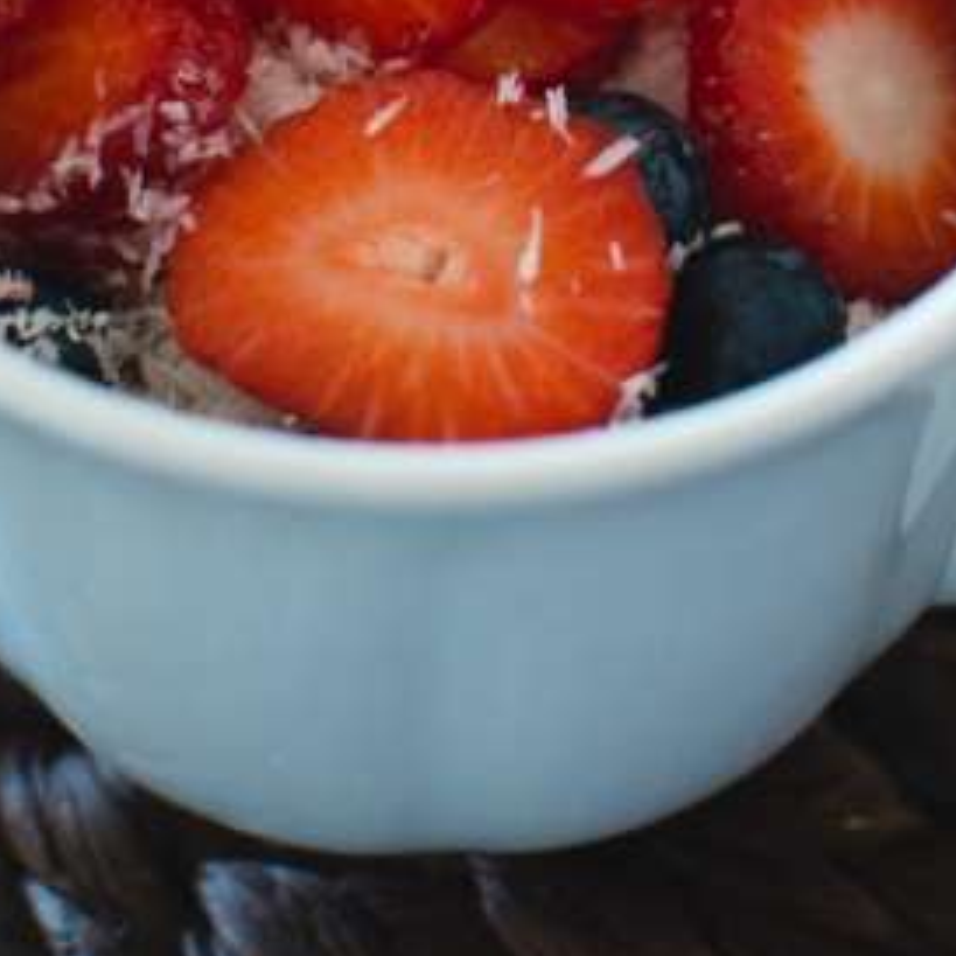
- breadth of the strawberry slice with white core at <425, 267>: 0.024 metres
